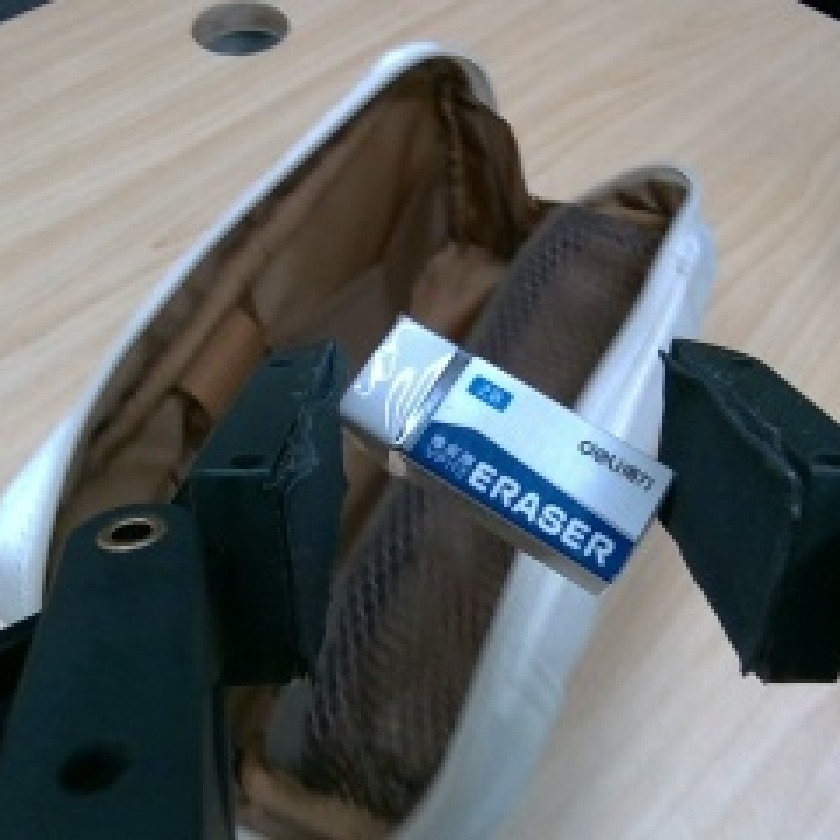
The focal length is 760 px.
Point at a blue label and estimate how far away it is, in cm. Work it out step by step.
Location: (460, 456)
Endpoints: (425, 434), (622, 562)
Span in the image = sqrt((622 - 425)^2 + (562 - 434)^2) = 235 px
Physical span ≈ 2.7 cm
Distance = focal length * physical span / span in the image = 760 * 2.7 / 235 = 8.7 cm
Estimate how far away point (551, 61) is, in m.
0.399
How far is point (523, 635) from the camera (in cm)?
15.2
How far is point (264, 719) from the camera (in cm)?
16.6
